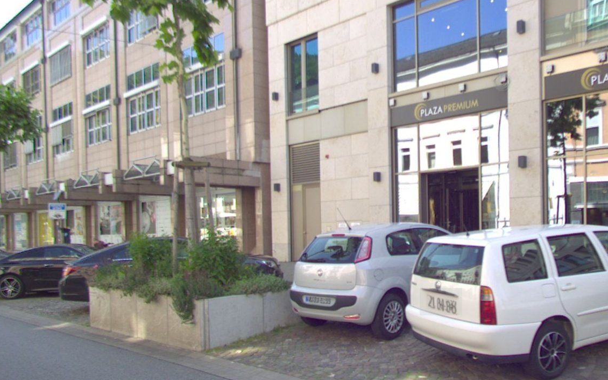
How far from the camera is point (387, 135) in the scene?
16.5 meters

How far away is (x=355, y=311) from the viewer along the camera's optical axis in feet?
22.0

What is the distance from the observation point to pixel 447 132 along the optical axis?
42709 millimetres

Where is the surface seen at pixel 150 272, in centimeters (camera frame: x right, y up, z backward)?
(-268, -143, -985)

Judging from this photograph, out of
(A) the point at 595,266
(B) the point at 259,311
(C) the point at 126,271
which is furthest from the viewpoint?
(C) the point at 126,271

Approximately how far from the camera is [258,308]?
25.8 feet

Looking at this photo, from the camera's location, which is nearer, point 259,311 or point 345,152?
point 259,311

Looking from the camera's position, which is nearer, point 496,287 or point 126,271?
point 496,287

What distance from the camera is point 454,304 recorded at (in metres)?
5.11

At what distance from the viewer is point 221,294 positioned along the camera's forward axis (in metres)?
7.68

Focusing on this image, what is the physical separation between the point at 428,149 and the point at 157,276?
38.4 metres

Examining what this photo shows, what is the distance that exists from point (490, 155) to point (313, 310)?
35.5 metres

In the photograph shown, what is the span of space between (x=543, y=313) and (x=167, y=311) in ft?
17.3

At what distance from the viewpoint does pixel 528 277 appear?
4.84m

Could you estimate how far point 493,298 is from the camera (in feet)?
15.5

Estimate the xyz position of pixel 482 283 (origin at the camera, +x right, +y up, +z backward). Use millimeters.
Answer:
(1643, -831, -4747)

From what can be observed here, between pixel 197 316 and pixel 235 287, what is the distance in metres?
1.11

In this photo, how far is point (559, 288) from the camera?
490 centimetres

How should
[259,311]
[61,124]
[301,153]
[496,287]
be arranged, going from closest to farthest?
[496,287], [259,311], [301,153], [61,124]

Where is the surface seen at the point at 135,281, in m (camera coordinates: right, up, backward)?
(-2.56, -1.38, -8.65)

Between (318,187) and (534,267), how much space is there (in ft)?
46.4

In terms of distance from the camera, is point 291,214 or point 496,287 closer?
point 496,287

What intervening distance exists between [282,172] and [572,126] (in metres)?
12.0
